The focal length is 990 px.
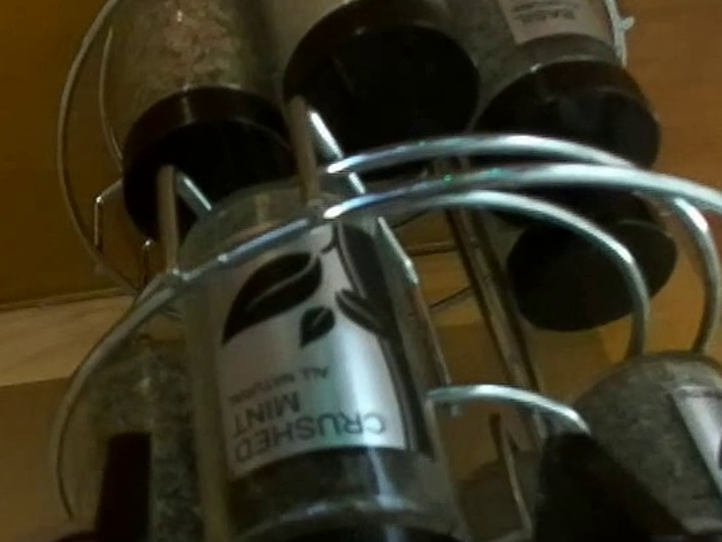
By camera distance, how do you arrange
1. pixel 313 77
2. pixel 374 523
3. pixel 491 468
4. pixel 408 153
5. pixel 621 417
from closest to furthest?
pixel 374 523 < pixel 408 153 < pixel 313 77 < pixel 621 417 < pixel 491 468

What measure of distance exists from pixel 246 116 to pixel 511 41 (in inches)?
2.93

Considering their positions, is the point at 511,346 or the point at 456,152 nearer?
the point at 456,152

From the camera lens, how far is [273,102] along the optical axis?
23.5cm

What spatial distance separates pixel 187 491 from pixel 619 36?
187 mm

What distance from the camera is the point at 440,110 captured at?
0.236 metres

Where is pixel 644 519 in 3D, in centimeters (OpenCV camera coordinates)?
(3.7, 3.4, 13.9)

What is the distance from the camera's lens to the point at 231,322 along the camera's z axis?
0.180 meters

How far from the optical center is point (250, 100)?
23.2cm

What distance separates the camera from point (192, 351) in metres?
0.185

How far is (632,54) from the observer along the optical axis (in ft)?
1.205

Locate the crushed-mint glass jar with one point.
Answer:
[307, 358]

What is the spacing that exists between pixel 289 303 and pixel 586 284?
133 mm

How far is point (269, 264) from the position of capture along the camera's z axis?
0.602 ft

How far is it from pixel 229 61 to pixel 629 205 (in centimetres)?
10.9

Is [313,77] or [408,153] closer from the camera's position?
[408,153]

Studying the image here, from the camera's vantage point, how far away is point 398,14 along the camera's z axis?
0.744ft

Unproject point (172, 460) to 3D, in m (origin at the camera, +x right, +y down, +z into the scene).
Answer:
(-0.039, 0.040, 0.201)
